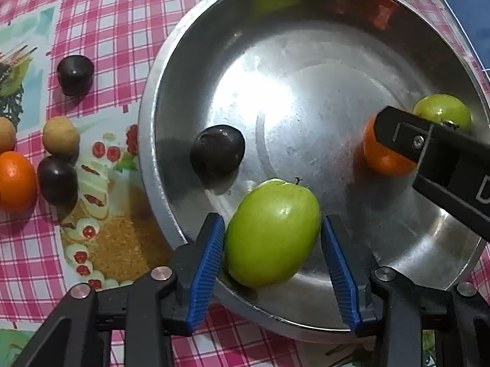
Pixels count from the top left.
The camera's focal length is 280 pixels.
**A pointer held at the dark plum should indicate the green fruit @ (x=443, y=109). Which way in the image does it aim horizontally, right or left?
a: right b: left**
a

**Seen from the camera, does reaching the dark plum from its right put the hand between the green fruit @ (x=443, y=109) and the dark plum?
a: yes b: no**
a

